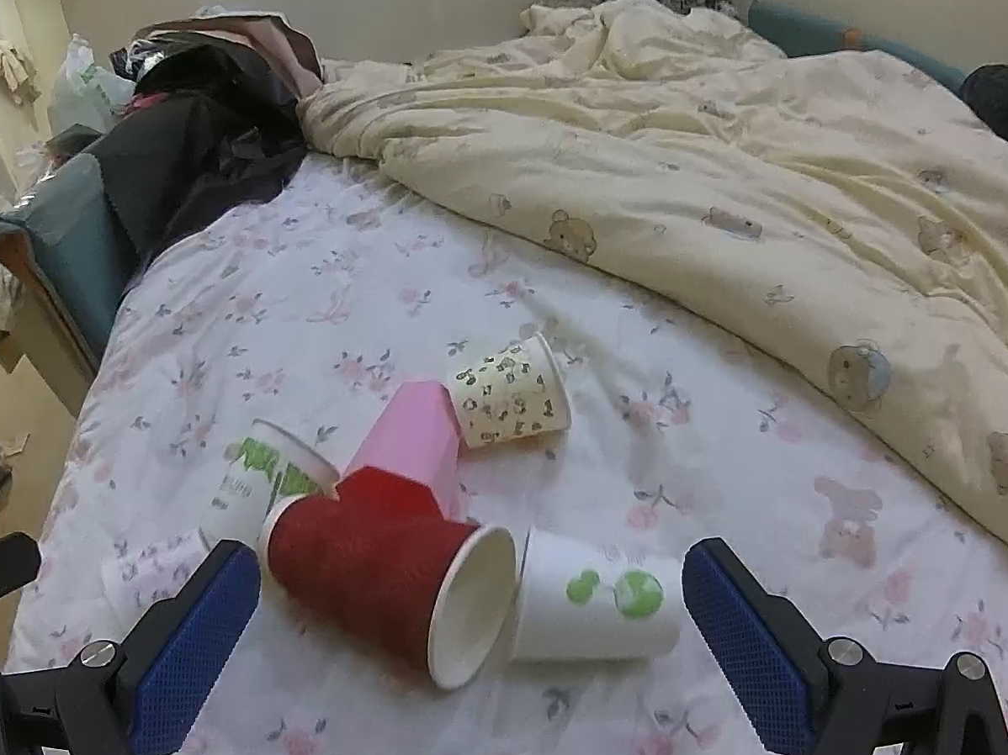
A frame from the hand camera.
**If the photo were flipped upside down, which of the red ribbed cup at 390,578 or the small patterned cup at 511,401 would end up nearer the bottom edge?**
the small patterned cup

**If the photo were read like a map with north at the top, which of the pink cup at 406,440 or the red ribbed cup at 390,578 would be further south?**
the red ribbed cup

